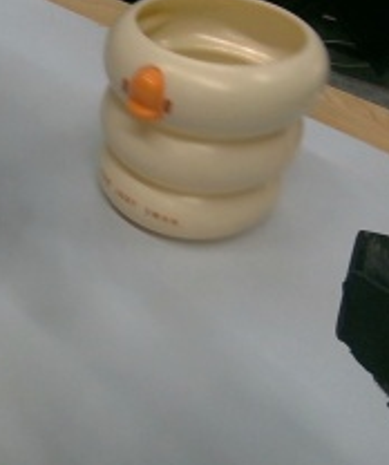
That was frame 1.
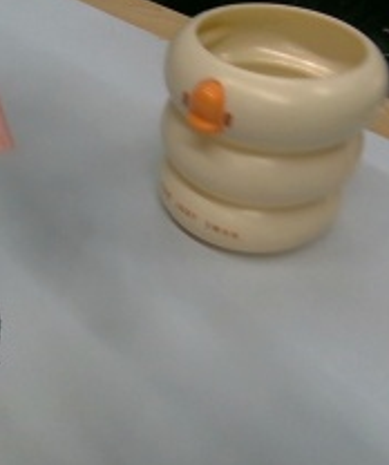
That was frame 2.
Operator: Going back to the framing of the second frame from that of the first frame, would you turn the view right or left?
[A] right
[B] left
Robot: B
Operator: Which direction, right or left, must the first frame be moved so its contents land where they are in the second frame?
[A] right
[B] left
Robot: A
